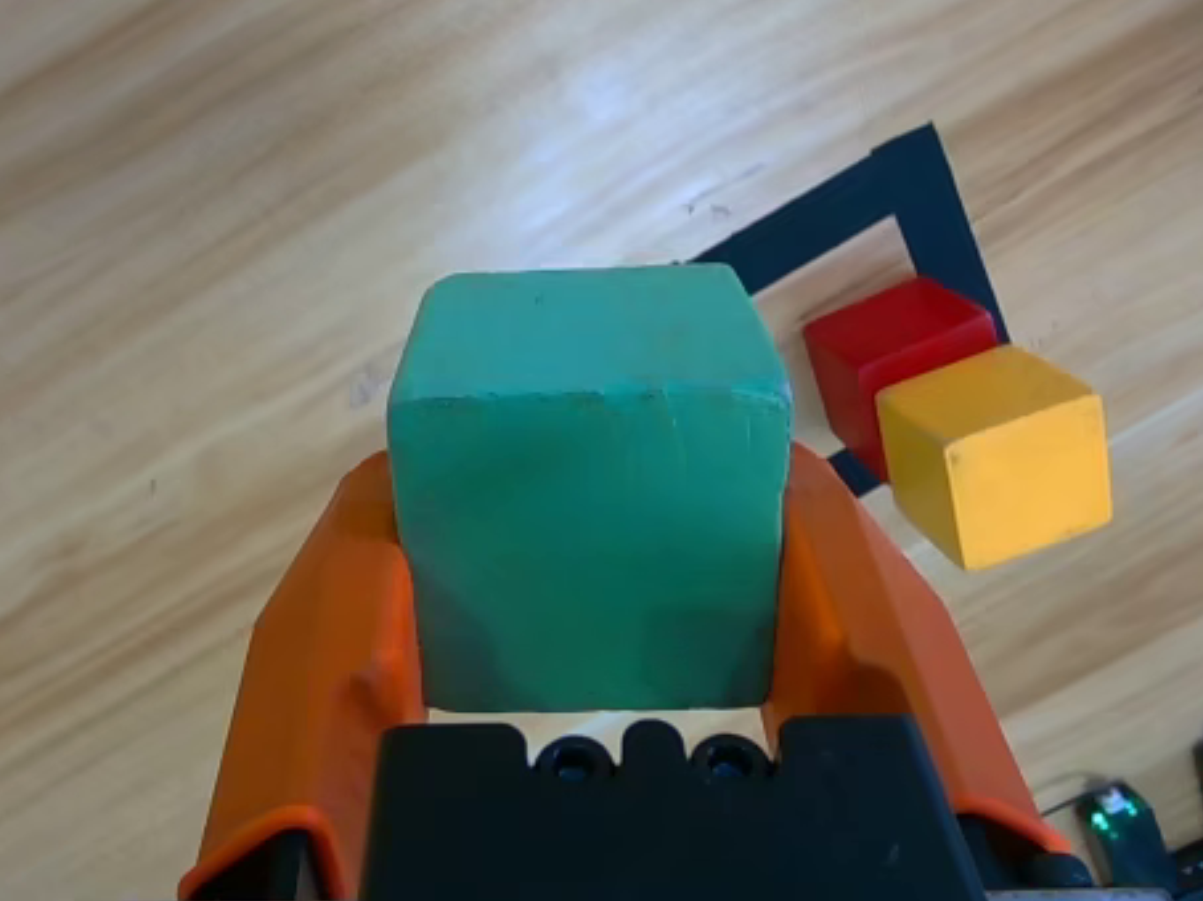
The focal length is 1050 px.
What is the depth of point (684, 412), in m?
0.11
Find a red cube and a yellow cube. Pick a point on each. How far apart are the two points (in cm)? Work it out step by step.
Red cube: pixel (918, 324), depth ≈ 29.0 cm
Yellow cube: pixel (992, 435), depth ≈ 24.9 cm
Difference across the image ≈ 3.1 cm
Depth difference = 29.0 - 24.9 = 4.1 cm
Total distance = sqrt(difference across the image^2 + depth difference^2) = sqrt(3.1^2 + 4.1^2) = 5.1 cm
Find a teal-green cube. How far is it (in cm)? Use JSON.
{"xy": [586, 417], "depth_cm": 11.1}
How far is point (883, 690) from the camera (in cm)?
9.8
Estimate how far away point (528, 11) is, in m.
0.28
